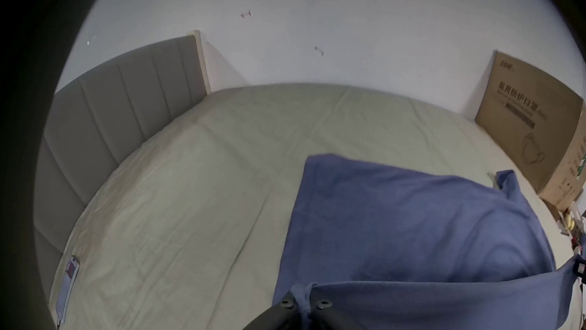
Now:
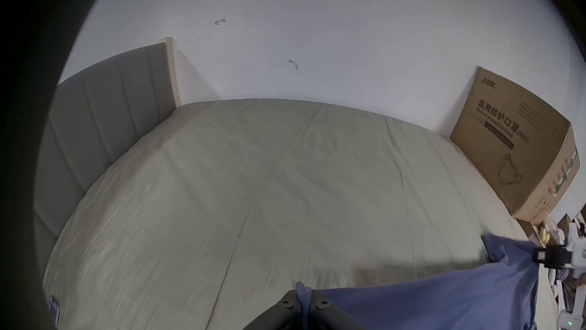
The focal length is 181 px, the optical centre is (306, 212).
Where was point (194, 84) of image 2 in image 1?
[223, 72]
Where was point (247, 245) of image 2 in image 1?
[284, 186]
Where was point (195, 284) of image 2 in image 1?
[230, 220]
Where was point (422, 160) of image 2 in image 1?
[447, 134]
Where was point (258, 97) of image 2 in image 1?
[286, 82]
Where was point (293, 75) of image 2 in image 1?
[319, 60]
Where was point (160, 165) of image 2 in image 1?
[196, 134]
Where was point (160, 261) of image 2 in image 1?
[195, 204]
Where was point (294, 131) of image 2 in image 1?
[324, 105]
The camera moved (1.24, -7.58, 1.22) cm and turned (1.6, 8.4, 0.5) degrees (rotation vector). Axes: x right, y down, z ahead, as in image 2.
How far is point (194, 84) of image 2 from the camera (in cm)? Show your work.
Same point in image 1: (223, 72)
Lens distortion: too large to triangulate
Estimated depth ≈ 62.4 cm
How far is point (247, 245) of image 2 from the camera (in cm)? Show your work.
Same point in image 1: (284, 186)
Lens distortion: small
With the camera's turn undone = (284, 186) rotated by (-1.6, -8.4, -0.5) degrees = (256, 191)
Parallax in y = 191 - 245 = -54 px
Pixels from centre = 191 - 212 = -21 px
Depth = (focal length × move down - pixels from centre × move ahead) / parallax = (181 × (-7.58) - (-21) × 1.22) / (-54) = (-1371.98 - (-25.62)) / (-54) = -1346.36 / (-54) = 24.9 cm
